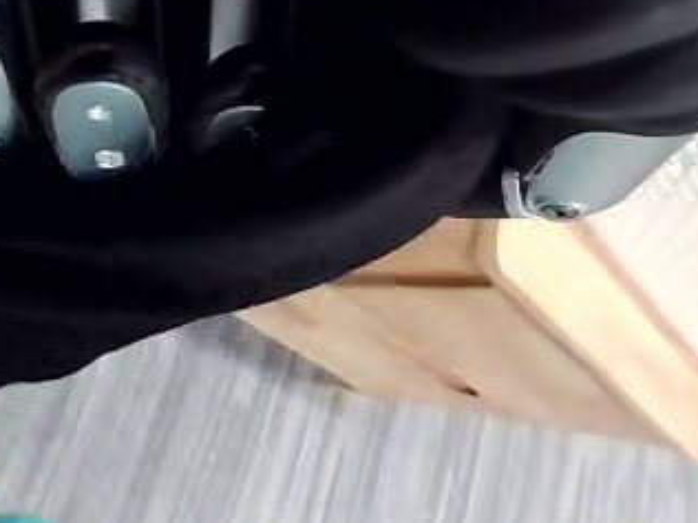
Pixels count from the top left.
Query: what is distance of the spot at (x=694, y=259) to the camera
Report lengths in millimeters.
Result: Roughly 545 mm
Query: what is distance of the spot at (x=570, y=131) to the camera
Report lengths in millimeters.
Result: Roughly 82 mm
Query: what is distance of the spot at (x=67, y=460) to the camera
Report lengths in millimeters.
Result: Roughly 666 mm
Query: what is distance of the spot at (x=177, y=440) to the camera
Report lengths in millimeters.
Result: Roughly 769 mm
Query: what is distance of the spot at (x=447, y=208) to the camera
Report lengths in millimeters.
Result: Roughly 94 mm
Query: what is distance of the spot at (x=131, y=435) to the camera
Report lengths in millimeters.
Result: Roughly 722 mm
